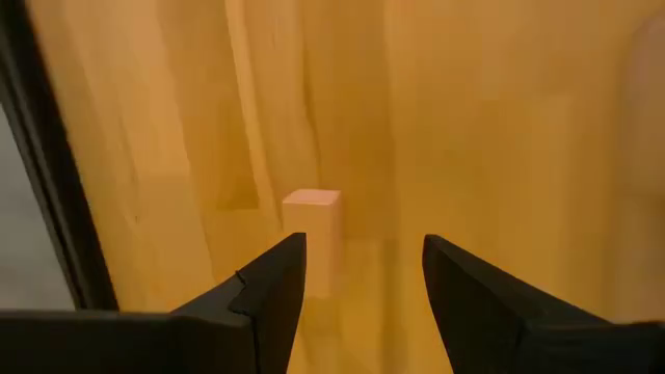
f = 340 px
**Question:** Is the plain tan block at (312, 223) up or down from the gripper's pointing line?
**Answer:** Down.

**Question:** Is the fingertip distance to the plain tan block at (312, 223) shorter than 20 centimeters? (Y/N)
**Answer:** Y.

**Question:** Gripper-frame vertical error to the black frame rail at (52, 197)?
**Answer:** 3.6 centimeters down.

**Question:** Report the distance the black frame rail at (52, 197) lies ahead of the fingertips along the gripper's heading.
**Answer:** 13.7 centimeters.

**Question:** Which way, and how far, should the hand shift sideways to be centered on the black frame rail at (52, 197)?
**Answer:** 22.5 centimeters to the left.

